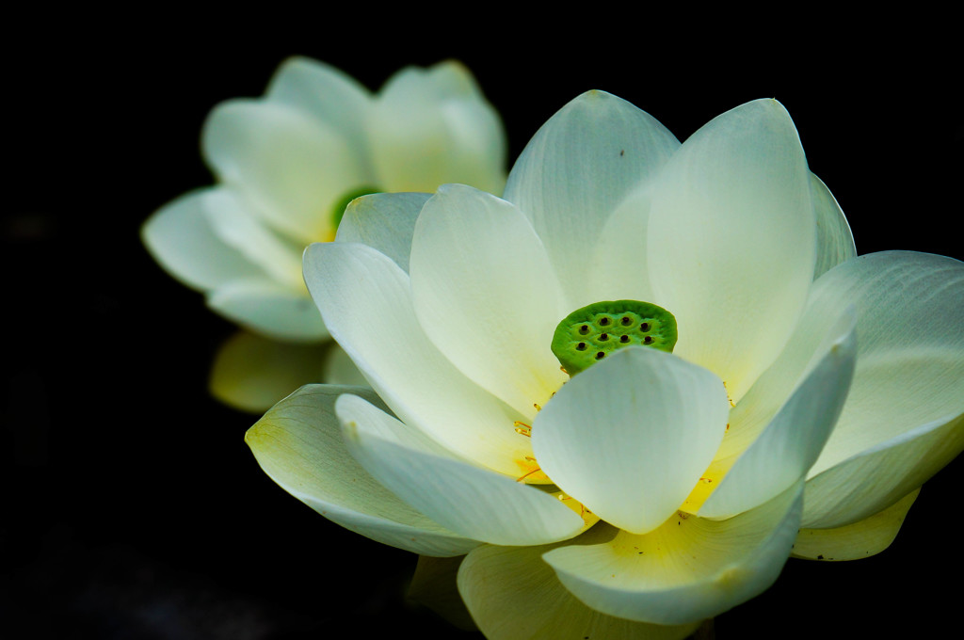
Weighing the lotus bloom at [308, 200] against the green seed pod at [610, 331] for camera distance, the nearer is the green seed pod.
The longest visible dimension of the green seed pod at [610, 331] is 3 centimetres.
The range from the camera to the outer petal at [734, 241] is 36 centimetres.
